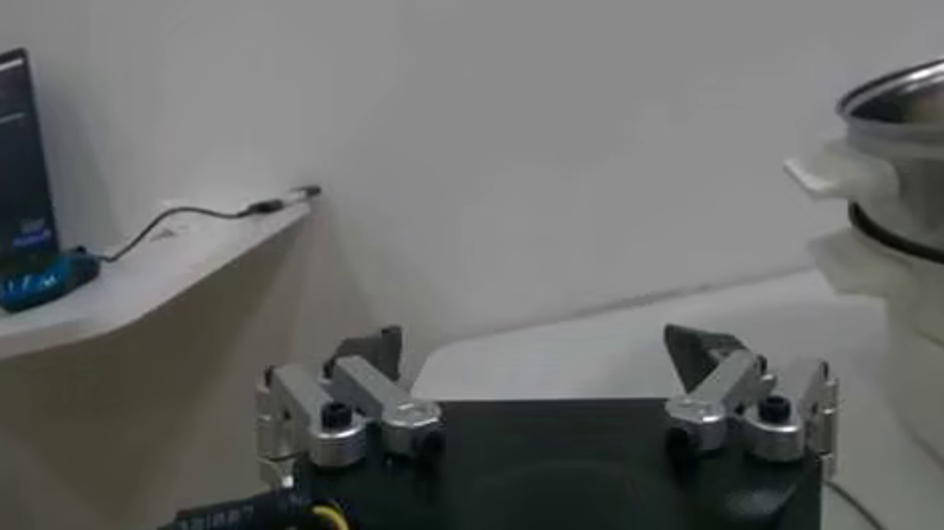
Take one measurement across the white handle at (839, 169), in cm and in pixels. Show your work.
Real size ≈ 6.7 cm
Opposite edges: (784, 165), (896, 175)
Size in pixels = √((896 - 784)² + (175 - 165)²) = 112 px
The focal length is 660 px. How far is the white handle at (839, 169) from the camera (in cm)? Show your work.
Depth = focal length · real size / size in pixels = 660 · 6.7 / 112 = 39.5 cm
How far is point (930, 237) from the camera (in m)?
0.345
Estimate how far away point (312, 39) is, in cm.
73.3
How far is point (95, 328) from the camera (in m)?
0.464
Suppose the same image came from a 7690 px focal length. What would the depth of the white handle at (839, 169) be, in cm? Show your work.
Depth = focal length · real size / size in pixels = 7690 · 6.7 / 112 = 460.0 cm
